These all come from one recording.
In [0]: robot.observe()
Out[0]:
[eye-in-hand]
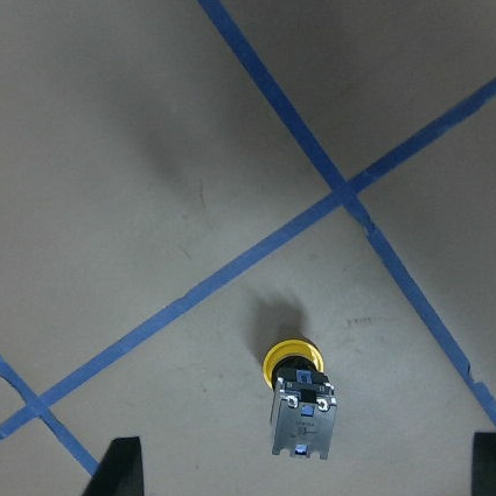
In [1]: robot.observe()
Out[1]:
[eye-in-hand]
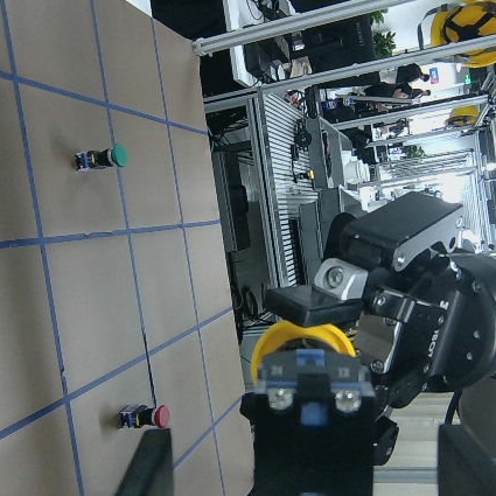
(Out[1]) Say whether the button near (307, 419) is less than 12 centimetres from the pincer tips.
Yep
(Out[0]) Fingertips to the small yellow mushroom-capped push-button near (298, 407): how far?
12.2 centimetres
